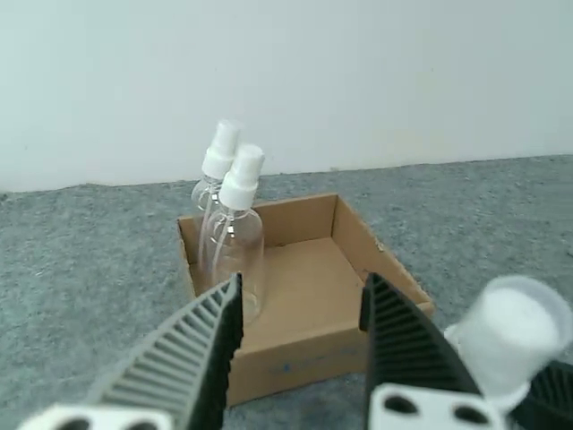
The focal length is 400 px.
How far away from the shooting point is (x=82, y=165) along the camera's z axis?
0.540 meters

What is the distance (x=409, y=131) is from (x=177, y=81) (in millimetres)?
335

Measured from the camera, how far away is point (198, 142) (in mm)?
550

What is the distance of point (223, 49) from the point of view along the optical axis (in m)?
0.473

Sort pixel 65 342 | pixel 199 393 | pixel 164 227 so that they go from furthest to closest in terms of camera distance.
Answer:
1. pixel 164 227
2. pixel 65 342
3. pixel 199 393

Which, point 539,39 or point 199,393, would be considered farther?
point 539,39

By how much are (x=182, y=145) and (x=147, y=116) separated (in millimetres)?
60

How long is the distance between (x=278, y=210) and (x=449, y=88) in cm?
32.0

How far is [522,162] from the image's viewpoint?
2.097 ft

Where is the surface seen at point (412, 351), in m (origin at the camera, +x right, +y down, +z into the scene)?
(0.029, 0.031, 0.093)

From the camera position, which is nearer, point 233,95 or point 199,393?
point 199,393

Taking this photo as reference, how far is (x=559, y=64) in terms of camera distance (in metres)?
0.568

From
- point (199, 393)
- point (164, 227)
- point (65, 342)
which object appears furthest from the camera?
point (164, 227)

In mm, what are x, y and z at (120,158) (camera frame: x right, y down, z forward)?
(-222, -80, 544)

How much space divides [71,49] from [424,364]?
0.497 m

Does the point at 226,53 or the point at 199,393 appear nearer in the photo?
the point at 199,393

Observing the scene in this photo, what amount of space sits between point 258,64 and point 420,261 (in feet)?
0.988

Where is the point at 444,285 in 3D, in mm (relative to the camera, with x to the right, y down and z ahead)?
(169, 72, 428)

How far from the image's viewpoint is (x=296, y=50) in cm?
48.9

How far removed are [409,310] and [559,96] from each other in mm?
656

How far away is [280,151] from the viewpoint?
1.911 feet

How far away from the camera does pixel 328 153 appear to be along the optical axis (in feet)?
1.969

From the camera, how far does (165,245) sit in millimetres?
467
